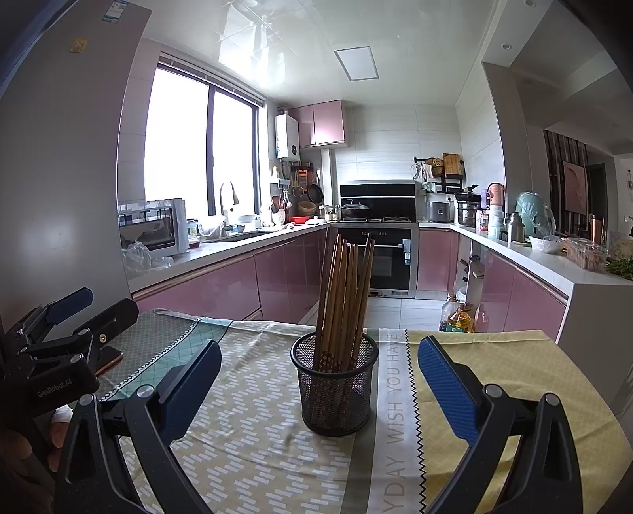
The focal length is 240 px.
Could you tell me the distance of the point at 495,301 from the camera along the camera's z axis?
3.166 feet

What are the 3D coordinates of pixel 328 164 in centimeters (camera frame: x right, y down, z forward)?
(13.0, -133.8, 276.4)

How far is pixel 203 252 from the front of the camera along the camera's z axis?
3.298ft

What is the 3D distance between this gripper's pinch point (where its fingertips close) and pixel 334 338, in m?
0.139

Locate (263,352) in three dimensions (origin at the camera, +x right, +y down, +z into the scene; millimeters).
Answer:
(-93, 136, 395)

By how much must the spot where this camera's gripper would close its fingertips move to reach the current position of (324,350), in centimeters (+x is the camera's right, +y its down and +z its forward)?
(0.6, 4.7, 12.8)

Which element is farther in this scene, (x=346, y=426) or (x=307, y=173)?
(x=307, y=173)

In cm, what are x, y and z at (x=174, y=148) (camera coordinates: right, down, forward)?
(-100.3, -87.2, 131.5)

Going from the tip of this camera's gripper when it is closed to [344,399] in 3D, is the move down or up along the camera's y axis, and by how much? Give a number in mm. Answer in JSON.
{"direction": "down", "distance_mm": 84}

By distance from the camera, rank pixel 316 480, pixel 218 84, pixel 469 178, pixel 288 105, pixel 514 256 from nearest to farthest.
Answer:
1. pixel 316 480
2. pixel 514 256
3. pixel 218 84
4. pixel 469 178
5. pixel 288 105

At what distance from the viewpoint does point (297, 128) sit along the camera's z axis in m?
2.512

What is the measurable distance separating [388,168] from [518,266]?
2.256 metres

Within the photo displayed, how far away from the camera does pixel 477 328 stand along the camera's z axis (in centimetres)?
124.5

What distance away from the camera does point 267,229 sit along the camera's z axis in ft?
6.879

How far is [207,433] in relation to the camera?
0.719 feet

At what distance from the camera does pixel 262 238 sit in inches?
55.38

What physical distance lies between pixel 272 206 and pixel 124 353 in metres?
2.196

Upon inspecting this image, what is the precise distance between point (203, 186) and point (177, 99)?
0.759 metres

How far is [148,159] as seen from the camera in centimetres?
111.9

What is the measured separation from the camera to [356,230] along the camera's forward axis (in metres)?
2.409

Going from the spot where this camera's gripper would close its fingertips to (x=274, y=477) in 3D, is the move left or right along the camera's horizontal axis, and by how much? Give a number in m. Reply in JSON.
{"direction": "left", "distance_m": 0.043}

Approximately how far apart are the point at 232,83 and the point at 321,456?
2.490 metres

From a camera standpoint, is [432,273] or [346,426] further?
[432,273]

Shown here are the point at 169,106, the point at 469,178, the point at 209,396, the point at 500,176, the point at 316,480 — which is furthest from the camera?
the point at 469,178

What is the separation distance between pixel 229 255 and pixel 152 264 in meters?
0.415

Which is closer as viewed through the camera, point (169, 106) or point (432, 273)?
point (169, 106)

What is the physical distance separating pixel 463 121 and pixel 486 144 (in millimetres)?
751
